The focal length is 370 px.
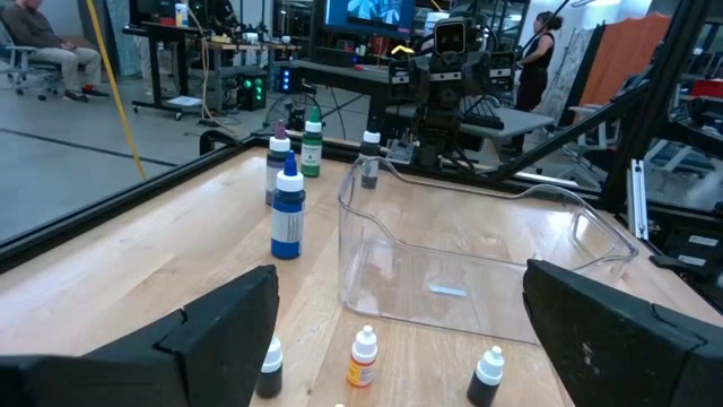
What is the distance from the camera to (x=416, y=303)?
13.95 inches

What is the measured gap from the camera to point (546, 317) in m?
0.093

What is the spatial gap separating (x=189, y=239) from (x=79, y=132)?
368.2 cm

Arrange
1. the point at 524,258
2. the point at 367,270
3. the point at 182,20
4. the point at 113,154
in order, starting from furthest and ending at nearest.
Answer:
the point at 182,20 → the point at 113,154 → the point at 524,258 → the point at 367,270

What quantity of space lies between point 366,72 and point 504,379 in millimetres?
1093

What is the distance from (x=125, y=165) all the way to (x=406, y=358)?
117.67 inches

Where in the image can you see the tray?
(475, 254)

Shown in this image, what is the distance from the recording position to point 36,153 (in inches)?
104.76

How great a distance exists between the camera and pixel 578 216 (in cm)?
64.0

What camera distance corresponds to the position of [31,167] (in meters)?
2.432

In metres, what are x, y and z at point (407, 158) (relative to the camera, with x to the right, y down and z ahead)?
(0.090, -0.102, 0.774)

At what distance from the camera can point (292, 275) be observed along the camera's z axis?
381 millimetres

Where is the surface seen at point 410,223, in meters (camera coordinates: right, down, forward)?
(0.067, 0.024, 0.535)

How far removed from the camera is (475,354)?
12.28 inches

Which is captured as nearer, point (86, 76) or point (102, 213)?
point (102, 213)

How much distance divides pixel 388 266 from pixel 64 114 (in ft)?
14.984

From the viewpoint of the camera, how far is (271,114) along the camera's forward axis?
11.278 feet

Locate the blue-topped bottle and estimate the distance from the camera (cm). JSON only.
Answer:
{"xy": [287, 211], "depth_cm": 37.6}

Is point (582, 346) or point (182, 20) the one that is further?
point (182, 20)
